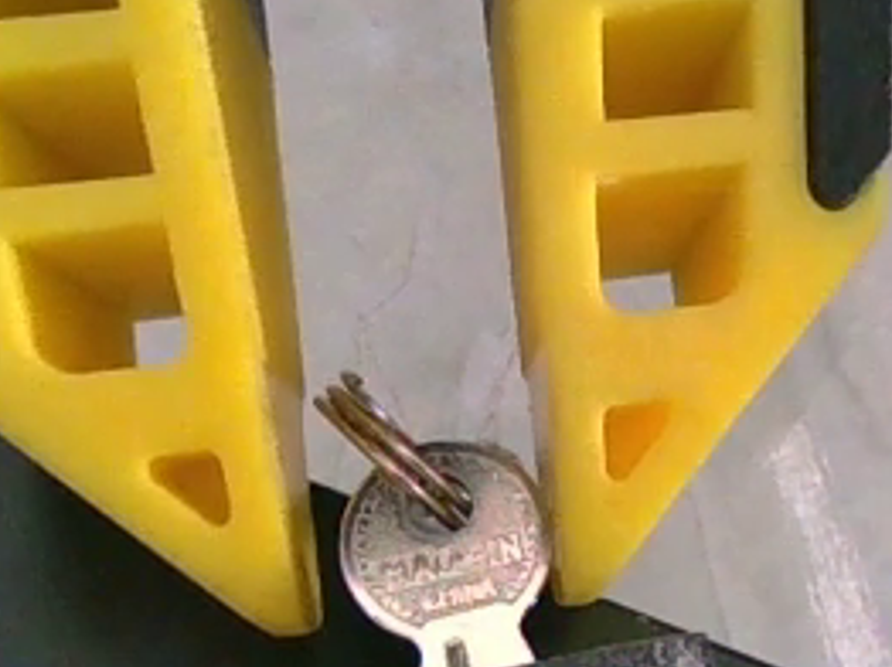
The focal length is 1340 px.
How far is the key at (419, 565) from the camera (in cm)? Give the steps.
Physical span ≈ 1.5 cm
Endpoints: (344, 581), (544, 541)
Span in the image = √((544 − 344)² + (581 − 541)²) = 204 px
Depth = focal length × physical span / span in the image = 1340 × 1.5 / 204 = 9.9 cm
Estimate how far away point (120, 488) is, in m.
0.09
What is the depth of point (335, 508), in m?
0.11
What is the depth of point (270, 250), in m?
0.11
